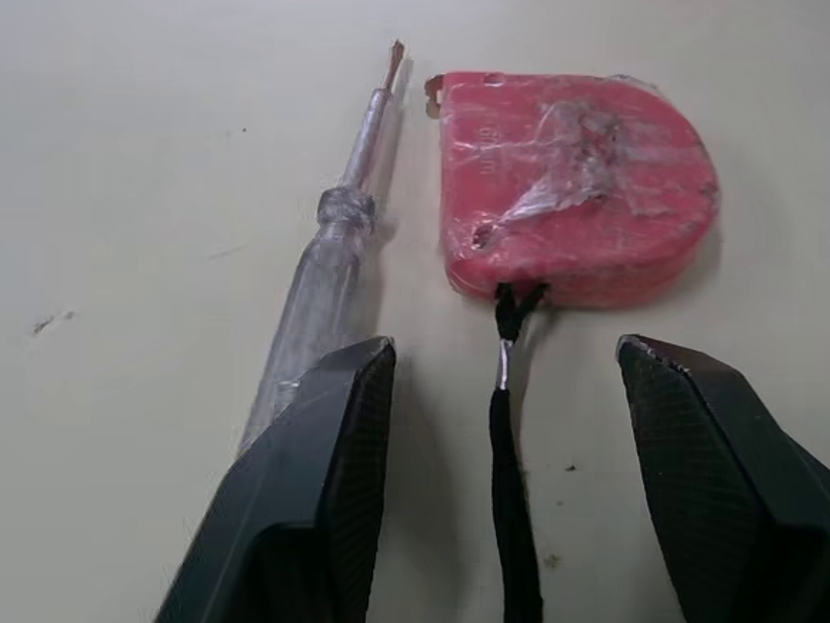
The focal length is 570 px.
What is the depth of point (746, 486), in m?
0.062
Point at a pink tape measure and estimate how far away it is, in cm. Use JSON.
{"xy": [579, 199], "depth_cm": 11.2}
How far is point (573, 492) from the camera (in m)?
0.094
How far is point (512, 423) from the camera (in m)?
0.101
